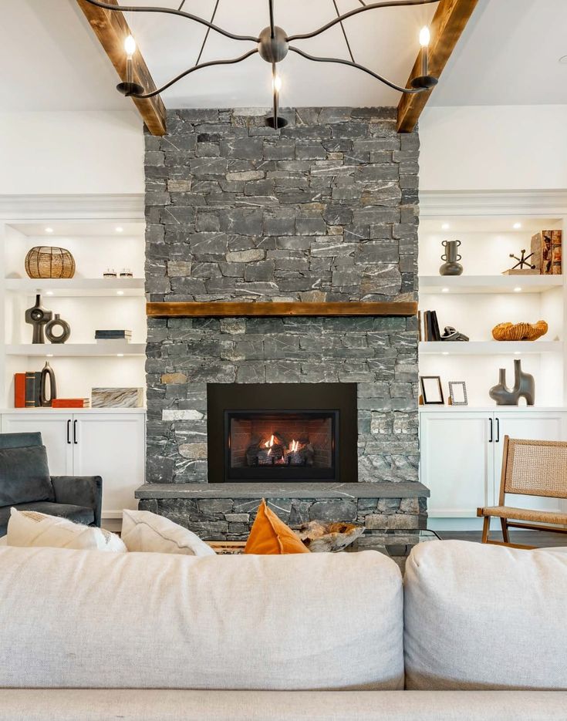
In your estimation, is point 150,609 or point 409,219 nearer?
point 150,609

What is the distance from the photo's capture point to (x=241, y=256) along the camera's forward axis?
3621mm

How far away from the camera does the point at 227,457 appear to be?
372 cm

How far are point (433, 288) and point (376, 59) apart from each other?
1.71 m

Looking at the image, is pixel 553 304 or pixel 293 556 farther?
pixel 553 304

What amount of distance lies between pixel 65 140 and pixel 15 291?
120cm

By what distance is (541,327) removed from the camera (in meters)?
3.91

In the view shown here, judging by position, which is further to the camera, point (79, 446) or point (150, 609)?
point (79, 446)

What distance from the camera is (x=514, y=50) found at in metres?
3.00

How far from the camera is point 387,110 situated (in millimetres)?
3604

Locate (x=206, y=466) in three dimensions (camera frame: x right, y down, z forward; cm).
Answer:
(-54, 75, 366)

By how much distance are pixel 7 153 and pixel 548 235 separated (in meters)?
4.01

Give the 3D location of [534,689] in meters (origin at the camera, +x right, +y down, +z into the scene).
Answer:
(0.35, 0.46, 0.73)

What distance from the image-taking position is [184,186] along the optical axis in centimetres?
364

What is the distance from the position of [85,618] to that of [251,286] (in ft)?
9.82

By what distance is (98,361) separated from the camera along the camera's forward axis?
4234 mm

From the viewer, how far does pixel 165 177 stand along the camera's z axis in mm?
3639

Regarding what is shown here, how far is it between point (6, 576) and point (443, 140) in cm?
381

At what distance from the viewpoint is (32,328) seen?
4172mm

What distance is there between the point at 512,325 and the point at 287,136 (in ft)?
7.11

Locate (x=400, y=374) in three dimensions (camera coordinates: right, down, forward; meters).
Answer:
(0.83, 0.10, 3.65)
